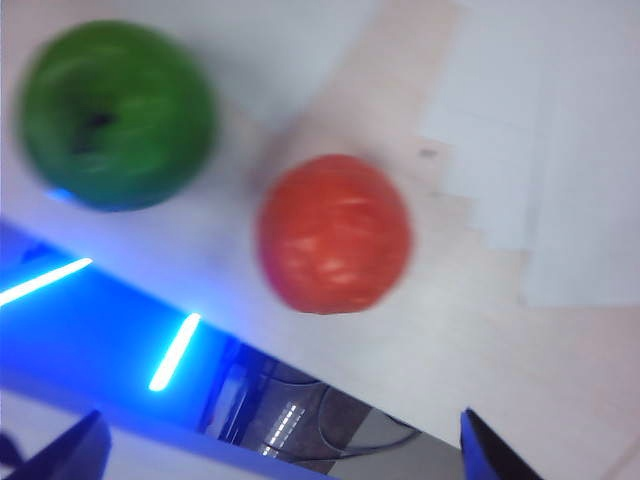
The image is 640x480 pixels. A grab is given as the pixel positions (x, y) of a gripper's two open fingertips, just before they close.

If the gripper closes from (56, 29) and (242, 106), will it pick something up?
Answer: Yes

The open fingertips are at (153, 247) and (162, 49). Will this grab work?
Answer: No

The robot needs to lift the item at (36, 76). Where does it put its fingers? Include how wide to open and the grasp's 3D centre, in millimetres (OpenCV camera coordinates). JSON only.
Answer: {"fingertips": [[116, 10], [150, 217]], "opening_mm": 90, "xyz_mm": [-86, -53, 205]}

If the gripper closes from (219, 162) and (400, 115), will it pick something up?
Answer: No

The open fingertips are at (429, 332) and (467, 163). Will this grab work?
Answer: No

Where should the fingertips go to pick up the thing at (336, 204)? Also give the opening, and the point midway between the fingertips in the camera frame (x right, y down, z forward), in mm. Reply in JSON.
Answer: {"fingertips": [[240, 232], [425, 230]], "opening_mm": 90, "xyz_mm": [3, -3, 220]}

